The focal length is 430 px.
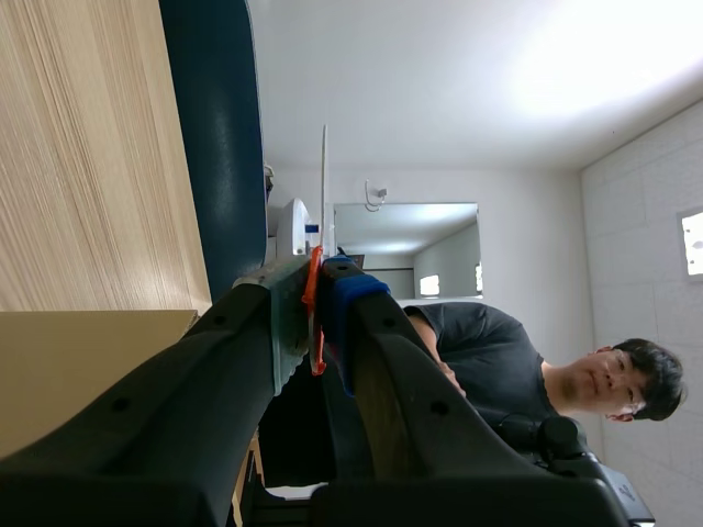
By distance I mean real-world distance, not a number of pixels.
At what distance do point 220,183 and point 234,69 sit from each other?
144mm

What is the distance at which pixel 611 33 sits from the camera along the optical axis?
4.833 ft

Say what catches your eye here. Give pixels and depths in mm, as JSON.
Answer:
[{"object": "person", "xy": [516, 373], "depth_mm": 1115}]

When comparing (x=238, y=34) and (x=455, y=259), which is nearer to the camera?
(x=238, y=34)

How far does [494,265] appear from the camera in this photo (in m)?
2.78

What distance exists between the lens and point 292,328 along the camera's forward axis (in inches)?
4.46

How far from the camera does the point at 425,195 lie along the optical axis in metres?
2.82

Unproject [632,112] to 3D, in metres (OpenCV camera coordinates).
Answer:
(1.310, -0.709, 2.027)

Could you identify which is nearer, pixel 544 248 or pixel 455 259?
pixel 544 248

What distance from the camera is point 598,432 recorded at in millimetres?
2656

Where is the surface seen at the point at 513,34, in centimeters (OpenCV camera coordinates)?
(54.5, -79.3, 148.9)

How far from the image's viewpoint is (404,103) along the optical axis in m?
1.99

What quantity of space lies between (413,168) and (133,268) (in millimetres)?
2581

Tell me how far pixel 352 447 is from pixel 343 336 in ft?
3.12

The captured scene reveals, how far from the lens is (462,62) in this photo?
5.443 ft

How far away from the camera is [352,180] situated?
283.8 cm

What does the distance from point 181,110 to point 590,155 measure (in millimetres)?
2644

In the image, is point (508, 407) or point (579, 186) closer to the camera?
point (508, 407)
